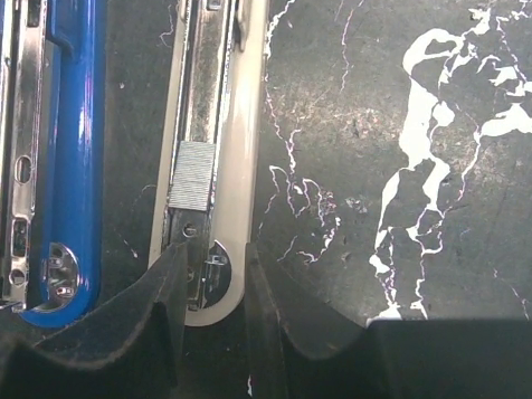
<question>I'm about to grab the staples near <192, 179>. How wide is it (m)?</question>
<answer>0.013m</answer>
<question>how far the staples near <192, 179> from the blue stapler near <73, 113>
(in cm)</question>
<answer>5.6cm</answer>
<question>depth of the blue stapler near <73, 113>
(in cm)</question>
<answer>18.0cm</answer>
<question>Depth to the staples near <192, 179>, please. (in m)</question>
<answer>0.159m</answer>
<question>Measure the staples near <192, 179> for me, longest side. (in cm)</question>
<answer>2.2cm</answer>
